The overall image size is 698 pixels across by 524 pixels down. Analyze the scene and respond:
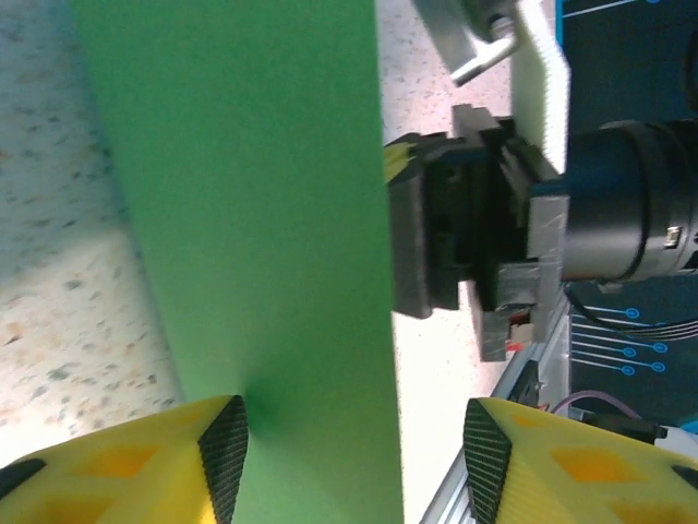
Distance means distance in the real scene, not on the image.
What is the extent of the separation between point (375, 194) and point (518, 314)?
9.3 cm

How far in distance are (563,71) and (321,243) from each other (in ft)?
0.31

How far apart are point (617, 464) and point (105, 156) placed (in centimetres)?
14.5

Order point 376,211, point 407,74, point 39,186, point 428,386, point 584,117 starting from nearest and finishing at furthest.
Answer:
point 376,211 → point 39,186 → point 407,74 → point 428,386 → point 584,117

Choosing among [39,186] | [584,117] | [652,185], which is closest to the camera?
[39,186]

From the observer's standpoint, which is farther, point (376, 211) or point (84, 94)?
point (84, 94)

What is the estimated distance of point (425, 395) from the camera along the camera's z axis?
1.024 ft

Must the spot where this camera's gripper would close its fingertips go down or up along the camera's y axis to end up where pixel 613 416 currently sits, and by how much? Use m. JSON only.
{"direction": "down", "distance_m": 0.115}

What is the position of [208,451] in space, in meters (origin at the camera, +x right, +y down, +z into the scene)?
(-0.025, 0.034, 0.075)

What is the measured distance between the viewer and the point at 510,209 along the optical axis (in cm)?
12.9

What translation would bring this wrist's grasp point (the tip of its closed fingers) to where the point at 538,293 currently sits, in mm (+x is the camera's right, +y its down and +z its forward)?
(56, -25, 35)

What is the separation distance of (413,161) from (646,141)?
7.7 centimetres

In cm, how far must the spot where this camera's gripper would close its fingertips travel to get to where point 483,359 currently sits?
7.2

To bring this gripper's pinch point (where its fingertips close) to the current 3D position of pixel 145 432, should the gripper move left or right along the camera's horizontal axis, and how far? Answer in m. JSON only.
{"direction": "left", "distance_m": 0.035}

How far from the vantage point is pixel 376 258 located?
0.07m

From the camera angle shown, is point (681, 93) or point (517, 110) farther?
point (681, 93)

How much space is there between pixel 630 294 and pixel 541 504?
0.70m

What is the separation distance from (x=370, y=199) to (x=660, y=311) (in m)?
0.73

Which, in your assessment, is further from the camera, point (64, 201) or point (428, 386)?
point (428, 386)

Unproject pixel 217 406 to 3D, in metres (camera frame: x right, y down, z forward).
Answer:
(-0.025, 0.028, 0.082)

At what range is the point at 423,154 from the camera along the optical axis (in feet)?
0.49

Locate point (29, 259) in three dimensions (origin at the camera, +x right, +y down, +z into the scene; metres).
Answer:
(-0.087, -0.001, 0.115)

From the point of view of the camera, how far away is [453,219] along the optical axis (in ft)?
0.49

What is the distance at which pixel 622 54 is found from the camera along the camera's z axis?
0.52 m

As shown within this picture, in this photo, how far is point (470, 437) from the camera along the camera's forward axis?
0.306 feet

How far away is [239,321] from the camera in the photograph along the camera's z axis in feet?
0.31

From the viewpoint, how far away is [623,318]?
656 mm
